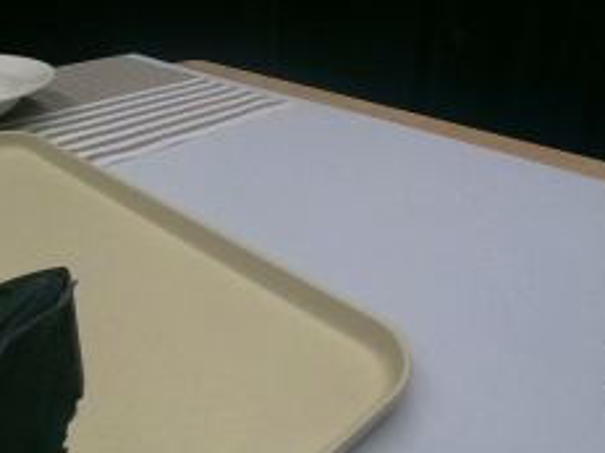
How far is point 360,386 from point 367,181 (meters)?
0.21m

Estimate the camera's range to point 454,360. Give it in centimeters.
24cm

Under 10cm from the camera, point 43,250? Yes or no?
no

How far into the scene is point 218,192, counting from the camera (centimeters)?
38cm

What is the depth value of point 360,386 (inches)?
9in

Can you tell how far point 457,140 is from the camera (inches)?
20in

